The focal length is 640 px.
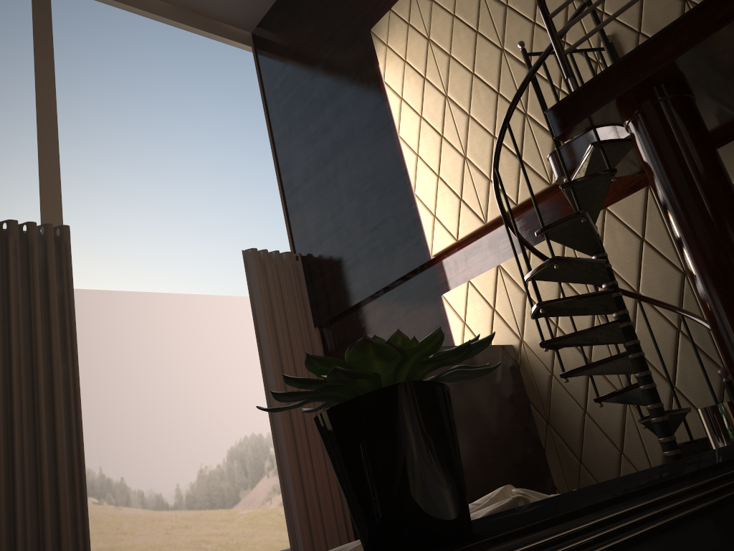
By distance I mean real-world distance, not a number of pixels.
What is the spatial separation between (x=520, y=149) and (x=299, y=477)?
3.40 meters

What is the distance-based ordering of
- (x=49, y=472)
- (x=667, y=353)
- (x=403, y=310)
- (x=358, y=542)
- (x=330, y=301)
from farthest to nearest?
(x=330, y=301) > (x=403, y=310) > (x=49, y=472) > (x=667, y=353) > (x=358, y=542)

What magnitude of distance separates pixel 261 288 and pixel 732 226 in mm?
4381

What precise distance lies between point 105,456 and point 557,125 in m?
4.50

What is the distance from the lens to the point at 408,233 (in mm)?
5500

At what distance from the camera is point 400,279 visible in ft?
18.3

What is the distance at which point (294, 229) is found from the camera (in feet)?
22.4

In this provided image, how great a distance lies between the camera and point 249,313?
6906 mm

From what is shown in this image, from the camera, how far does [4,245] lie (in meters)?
4.88

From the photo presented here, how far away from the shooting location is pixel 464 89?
16.6 feet

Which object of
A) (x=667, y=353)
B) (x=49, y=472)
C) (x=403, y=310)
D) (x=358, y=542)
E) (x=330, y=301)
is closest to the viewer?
(x=358, y=542)

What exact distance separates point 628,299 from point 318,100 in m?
3.96

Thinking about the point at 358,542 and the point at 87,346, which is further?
the point at 87,346

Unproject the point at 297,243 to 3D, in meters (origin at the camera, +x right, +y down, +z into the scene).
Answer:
(-0.74, -0.34, 6.76)

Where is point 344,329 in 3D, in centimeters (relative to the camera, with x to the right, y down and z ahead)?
(-22, 53, 619)

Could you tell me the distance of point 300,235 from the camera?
22.1 feet

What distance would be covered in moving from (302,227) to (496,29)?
2845 mm

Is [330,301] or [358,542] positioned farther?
[330,301]

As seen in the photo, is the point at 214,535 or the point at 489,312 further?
the point at 214,535

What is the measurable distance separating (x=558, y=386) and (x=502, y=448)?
0.59 meters

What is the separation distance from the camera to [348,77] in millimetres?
6268

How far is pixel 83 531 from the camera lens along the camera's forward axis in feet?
14.5

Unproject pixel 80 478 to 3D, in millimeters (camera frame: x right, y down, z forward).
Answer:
(-2043, 1445, 4535)
